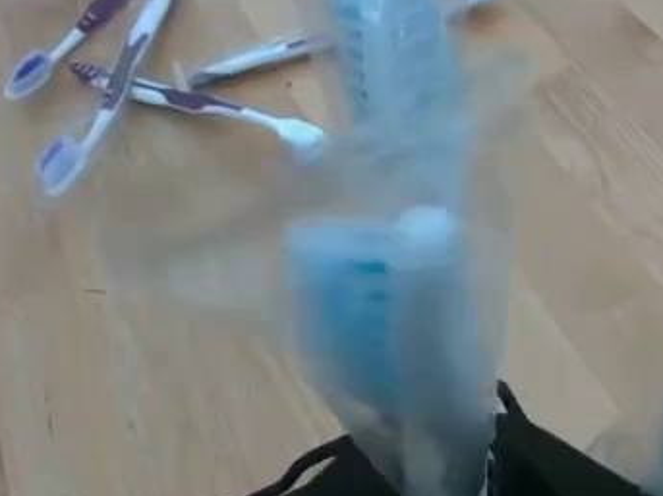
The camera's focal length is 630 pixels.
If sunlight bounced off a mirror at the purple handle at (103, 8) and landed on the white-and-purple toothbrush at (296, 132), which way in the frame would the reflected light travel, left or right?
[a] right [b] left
[a] right

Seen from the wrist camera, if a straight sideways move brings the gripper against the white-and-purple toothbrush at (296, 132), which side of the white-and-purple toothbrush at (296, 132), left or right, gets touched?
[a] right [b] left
[a] right

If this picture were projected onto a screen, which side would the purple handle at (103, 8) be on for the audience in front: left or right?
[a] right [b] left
[b] left

